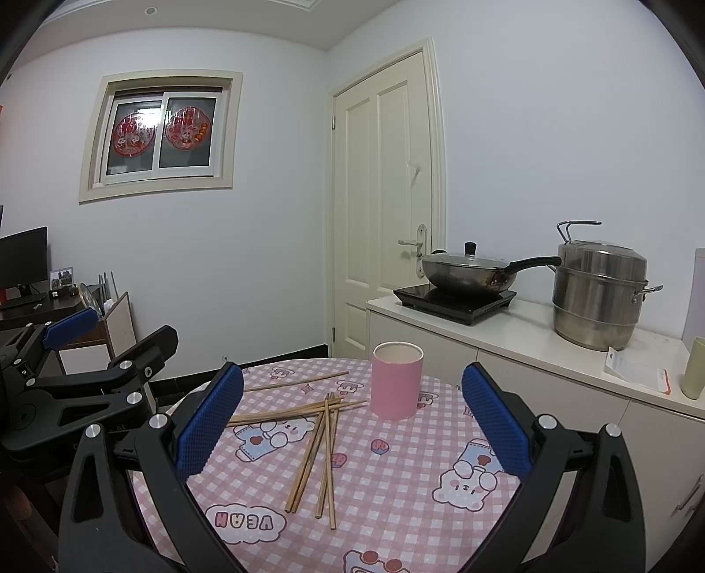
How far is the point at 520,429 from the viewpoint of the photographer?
0.07m

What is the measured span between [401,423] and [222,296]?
1.50 metres

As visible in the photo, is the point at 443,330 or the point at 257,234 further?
the point at 257,234

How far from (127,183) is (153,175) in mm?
191

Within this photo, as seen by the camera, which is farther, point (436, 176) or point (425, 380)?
point (436, 176)

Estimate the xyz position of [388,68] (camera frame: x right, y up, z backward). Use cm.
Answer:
(22.0, 129.1, -121.6)

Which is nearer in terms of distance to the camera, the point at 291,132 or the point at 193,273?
the point at 193,273

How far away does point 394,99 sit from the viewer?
4.070ft

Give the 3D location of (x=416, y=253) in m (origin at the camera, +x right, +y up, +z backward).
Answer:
(0.316, 0.164, -1.297)

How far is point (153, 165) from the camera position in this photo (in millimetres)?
1238

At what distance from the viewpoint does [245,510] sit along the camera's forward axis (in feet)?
0.70

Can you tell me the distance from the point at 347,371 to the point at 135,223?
1509mm

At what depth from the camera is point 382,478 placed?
0.28 metres

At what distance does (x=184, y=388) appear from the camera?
58.28 inches

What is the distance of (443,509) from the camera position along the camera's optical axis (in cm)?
22.0

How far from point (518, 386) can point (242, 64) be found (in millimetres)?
2252

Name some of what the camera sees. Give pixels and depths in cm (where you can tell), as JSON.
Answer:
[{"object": "steel steamer pot", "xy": [595, 295]}, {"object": "pink checked cloth", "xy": [397, 498], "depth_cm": 24.5}, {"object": "pale cup", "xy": [694, 368]}, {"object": "white counter", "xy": [551, 348], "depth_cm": 47.3}, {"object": "lidded wok", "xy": [467, 273], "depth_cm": 68.9}, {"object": "upright pink cylindrical holder", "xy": [397, 380], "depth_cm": 38.5}]

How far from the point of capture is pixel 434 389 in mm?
486
